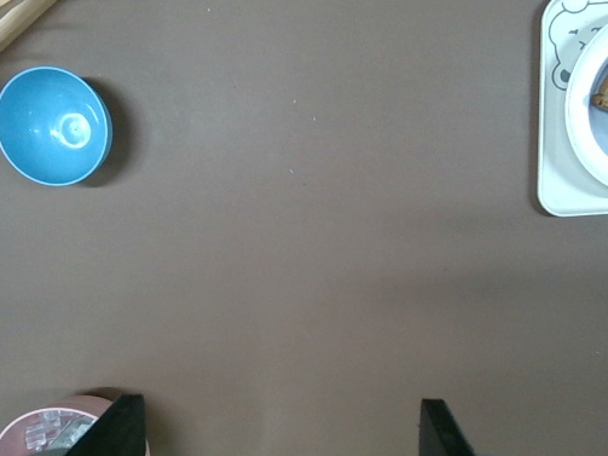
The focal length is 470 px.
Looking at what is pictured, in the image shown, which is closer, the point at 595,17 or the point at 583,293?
the point at 595,17

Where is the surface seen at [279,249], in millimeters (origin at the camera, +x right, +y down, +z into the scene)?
(-31, 29, 616)

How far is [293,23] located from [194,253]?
0.314 metres

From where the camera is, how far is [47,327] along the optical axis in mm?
645

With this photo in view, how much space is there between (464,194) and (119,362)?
0.520 meters

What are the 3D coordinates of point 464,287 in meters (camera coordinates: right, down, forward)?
(0.213, 0.079, 0.613)

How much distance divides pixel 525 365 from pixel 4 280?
720 millimetres

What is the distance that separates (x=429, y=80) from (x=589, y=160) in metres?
0.225

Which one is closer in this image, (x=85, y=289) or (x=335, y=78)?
(x=335, y=78)

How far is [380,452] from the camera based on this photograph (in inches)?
25.69

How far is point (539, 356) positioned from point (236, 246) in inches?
17.20

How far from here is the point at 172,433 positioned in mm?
661

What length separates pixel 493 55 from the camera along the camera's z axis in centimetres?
57.1

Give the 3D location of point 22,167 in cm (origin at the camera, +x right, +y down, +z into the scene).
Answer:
(-34.1, -7.3, 57.4)

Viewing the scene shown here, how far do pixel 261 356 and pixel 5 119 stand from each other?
1.412ft

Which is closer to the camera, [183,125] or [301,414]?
[183,125]

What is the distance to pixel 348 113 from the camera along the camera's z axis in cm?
58.7

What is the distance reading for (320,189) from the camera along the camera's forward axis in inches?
23.72

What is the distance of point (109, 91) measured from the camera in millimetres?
596

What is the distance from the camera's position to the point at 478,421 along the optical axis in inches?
25.19

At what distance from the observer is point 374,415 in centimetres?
64.5
